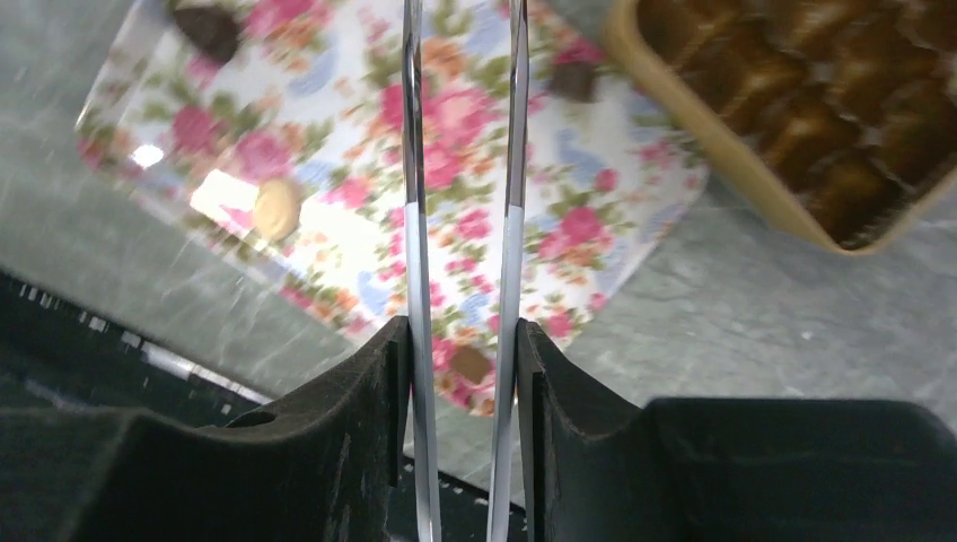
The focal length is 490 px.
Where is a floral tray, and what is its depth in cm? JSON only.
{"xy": [194, 129], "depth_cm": 27.5}
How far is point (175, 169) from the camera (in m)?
0.28
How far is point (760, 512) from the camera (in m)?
0.03
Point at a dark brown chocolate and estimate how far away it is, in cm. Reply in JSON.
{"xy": [576, 76], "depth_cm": 25.9}
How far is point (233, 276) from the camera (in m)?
0.30
